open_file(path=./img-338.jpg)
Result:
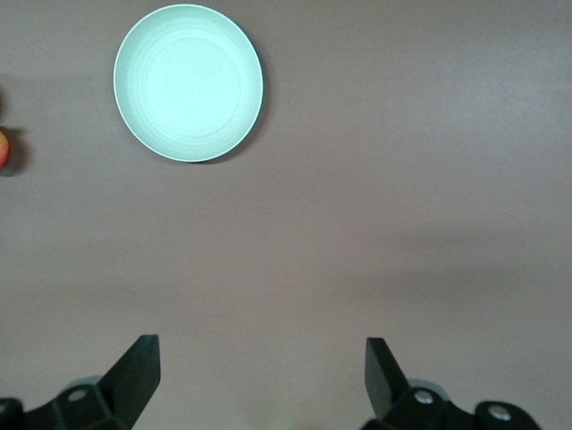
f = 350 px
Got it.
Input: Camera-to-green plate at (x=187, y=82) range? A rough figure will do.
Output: 55 cm
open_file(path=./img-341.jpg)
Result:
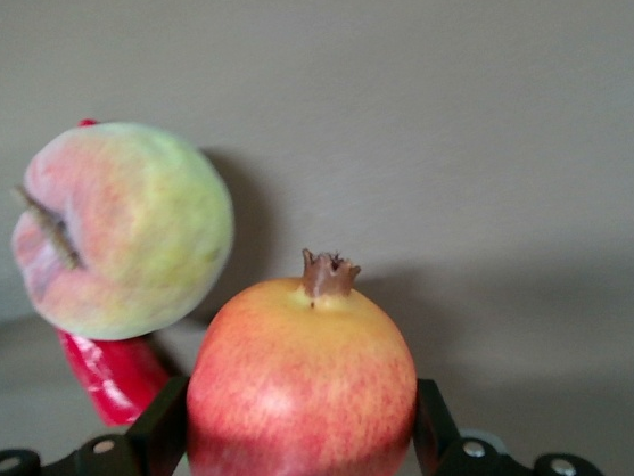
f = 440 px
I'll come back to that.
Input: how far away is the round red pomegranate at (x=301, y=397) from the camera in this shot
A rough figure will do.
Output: 11 cm
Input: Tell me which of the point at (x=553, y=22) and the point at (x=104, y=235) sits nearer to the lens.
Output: the point at (x=104, y=235)
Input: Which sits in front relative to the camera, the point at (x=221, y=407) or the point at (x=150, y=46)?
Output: the point at (x=221, y=407)
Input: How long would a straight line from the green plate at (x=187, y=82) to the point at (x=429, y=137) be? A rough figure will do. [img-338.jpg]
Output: 39 cm
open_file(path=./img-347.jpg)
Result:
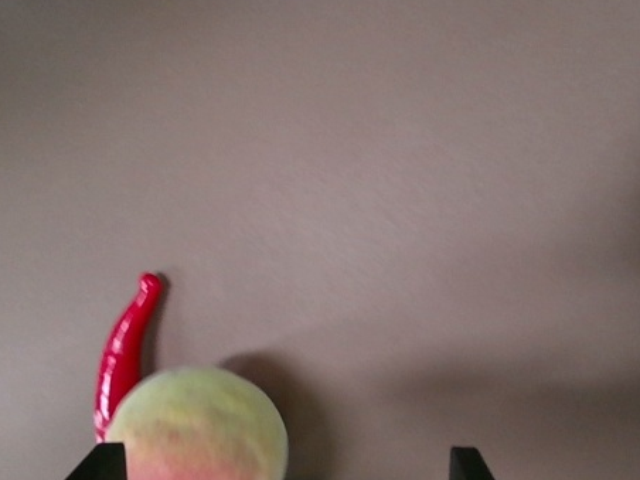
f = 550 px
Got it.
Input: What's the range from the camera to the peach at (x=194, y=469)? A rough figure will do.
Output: 20 cm
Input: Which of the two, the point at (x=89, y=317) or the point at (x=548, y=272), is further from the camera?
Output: the point at (x=89, y=317)
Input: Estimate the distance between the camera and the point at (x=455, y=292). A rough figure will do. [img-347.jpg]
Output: 23 cm
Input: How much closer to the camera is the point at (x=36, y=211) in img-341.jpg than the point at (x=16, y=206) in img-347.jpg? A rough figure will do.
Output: 17 cm
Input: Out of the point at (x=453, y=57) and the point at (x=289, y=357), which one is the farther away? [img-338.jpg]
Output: the point at (x=289, y=357)
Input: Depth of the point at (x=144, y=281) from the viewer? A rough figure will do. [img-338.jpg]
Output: 61 cm
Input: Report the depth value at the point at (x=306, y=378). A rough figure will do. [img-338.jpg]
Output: 64 cm
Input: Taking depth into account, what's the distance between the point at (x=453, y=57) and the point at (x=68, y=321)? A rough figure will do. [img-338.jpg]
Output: 79 cm
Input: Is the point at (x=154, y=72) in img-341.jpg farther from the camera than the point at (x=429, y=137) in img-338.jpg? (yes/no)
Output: no
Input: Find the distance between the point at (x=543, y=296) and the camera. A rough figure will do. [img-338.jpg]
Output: 60 cm
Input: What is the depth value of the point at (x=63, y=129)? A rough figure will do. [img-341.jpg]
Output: 23 cm
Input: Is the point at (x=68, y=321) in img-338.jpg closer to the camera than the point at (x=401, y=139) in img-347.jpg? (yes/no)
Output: no
